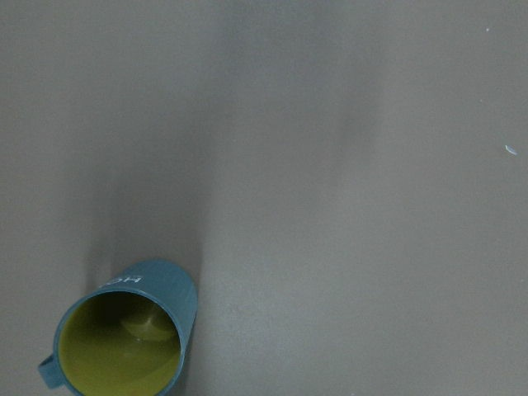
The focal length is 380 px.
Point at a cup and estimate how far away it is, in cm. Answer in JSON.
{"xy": [121, 338], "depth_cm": 32.7}
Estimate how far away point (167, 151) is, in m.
0.335
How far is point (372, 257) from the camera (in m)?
0.354
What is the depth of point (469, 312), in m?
0.363
